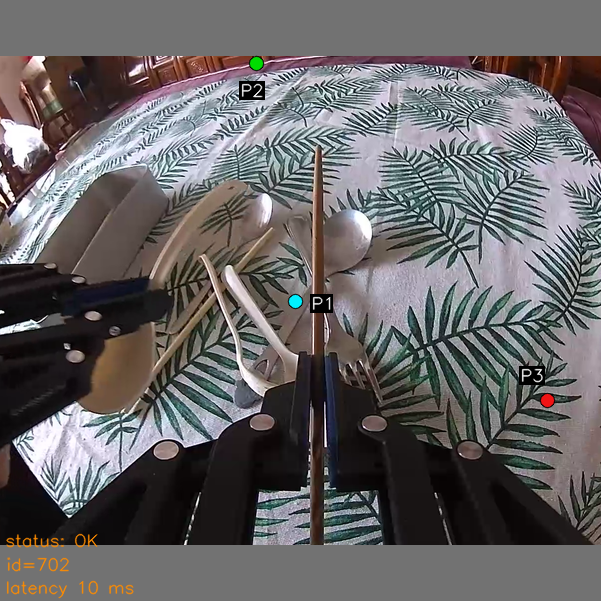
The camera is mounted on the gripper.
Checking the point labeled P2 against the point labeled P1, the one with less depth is the point labeled P1.
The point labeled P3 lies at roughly 5.5 inches from the camera.
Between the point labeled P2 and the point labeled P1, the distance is 52.6 inches.
